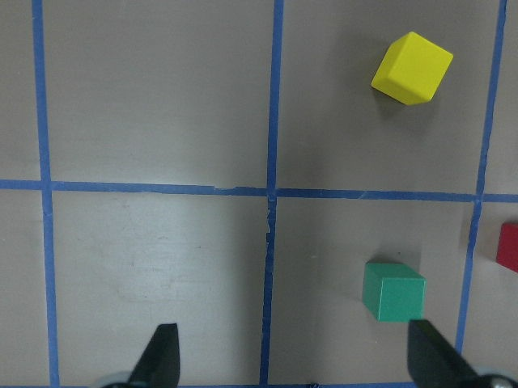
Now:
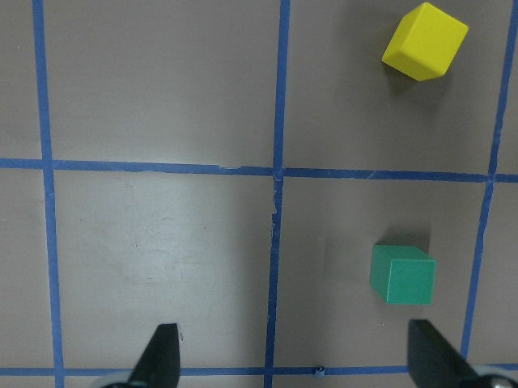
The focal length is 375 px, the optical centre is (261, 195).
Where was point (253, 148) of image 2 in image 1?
[247, 169]
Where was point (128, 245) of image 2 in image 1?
[124, 264]
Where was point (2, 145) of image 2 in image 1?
[2, 167]
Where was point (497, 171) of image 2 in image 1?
[485, 191]
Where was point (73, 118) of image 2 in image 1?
[72, 140]
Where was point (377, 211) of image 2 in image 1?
[368, 230]
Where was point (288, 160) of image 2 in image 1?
[281, 181]
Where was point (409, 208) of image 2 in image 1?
[400, 228]
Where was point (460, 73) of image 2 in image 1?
[446, 97]
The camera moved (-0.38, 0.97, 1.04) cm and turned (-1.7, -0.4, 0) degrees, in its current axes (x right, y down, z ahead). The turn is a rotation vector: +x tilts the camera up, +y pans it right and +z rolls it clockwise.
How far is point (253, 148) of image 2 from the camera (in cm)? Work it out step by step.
In image 1: (247, 169)
Lens distortion: small
Without the rotation = (247, 169) rotated by (1.7, 0.4, 0) degrees = (250, 158)
Parallax in y = 158 - 148 = 10 px
Pixels from centre = 158 - 195 = -37 px
Depth = (focal length · move down - pixels from centre · move ahead) / parallax = (375 · 0.97 - (-37) · 1.04) / 10 = (363.75 - (-38.48)) / 10 = 402.23 / 10 = 40.2 cm
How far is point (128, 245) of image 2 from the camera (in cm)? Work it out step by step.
In image 1: (124, 264)
Lens distortion: small
Without the rotation = (124, 264) rotated by (1.7, 0.4, 0) degrees = (128, 252)
Parallax in y = 252 - 245 = 7 px, too small to triangulate
Depth ≈ 40.6 cm
